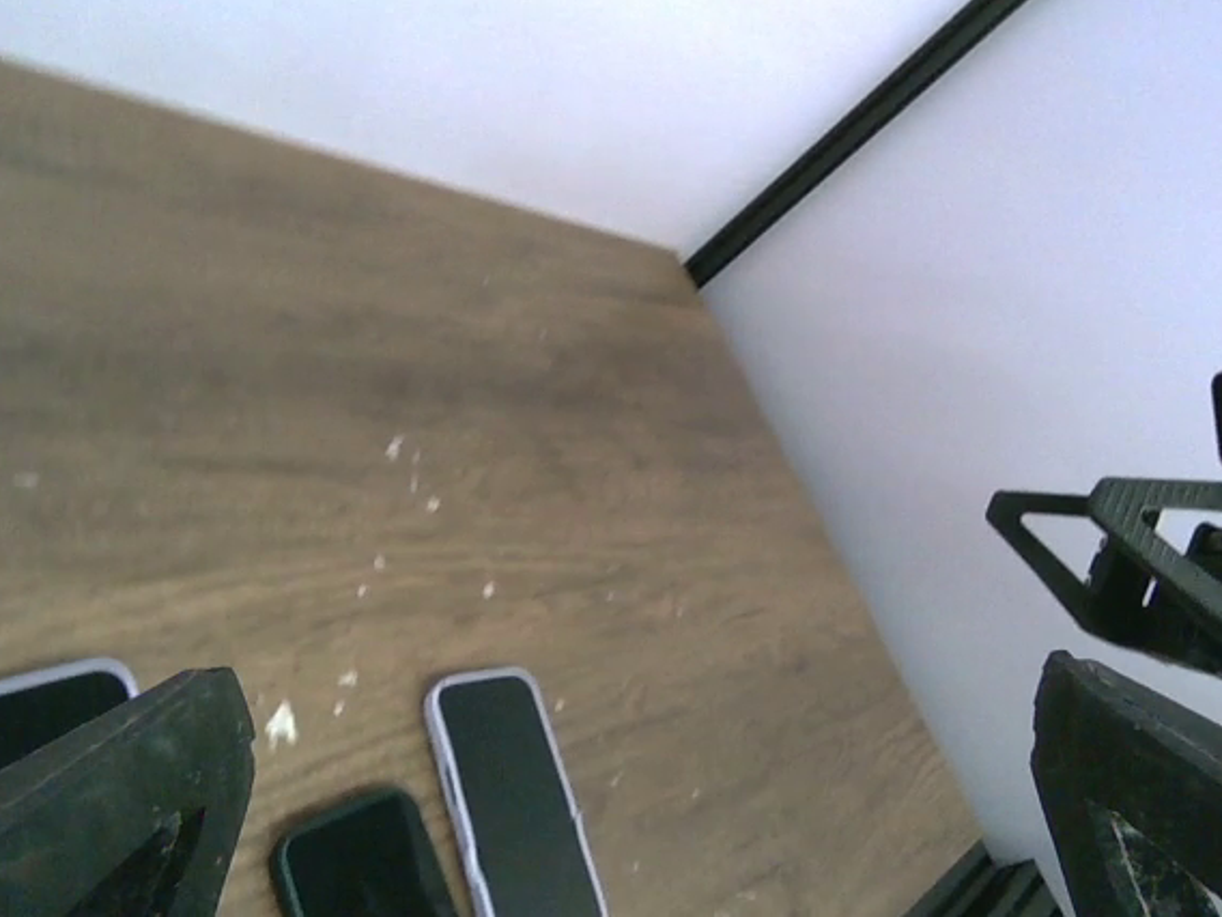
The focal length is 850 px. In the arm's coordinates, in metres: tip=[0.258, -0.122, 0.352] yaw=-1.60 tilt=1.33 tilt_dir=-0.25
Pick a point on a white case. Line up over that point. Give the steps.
White case: at (442, 745)
Spot straight below the gripper: below the image
Gap right in the image: about 0.145 m
Gap up in the image: about 0.158 m
Image right, in the arm's axes = (cos(yaw), sin(yaw)) = (cos(-1.60), sin(-1.60)) = (-0.029, -1.000)
Image up, in the arm's axes = (-sin(yaw), cos(yaw)) = (1.000, -0.029)
Move = gap right * image right + gap up * image up = 0.145 * (-0.029, -1.000) + 0.158 * (1.000, -0.029) = (0.154, -0.150) m
New position = tip + move = (0.258, -0.122) + (0.154, -0.150) = (0.412, -0.272) m
Length of the move = sqrt(0.154^2 + (-0.150)^2) = 0.215 m
Already lined up (within 0.02 m)? 0.215 >= 0.02, so no
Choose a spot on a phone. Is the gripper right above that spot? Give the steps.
Phone: at (519, 819)
Spot straight below the gripper: below the image
Gap right in the image: about 0.198 m
Gap up in the image: about 0.133 m
Image right, in the arm's axes = (cos(yaw), sin(yaw)) = (cos(-1.60), sin(-1.60)) = (-0.029, -1.000)
Image up, in the arm's axes = (-sin(yaw), cos(yaw)) = (1.000, -0.029)
Move = gap right * image right + gap up * image up = 0.198 * (-0.029, -1.000) + 0.133 * (1.000, -0.029) = (0.127, -0.202) m
New position = tip + move = (0.258, -0.122) + (0.127, -0.202) = (0.385, -0.324) m
Length of the move = sqrt(0.127^2 + (-0.202)^2) = 0.239 m
Lined up (within 0.02 m)? 0.239 >= 0.02, so no
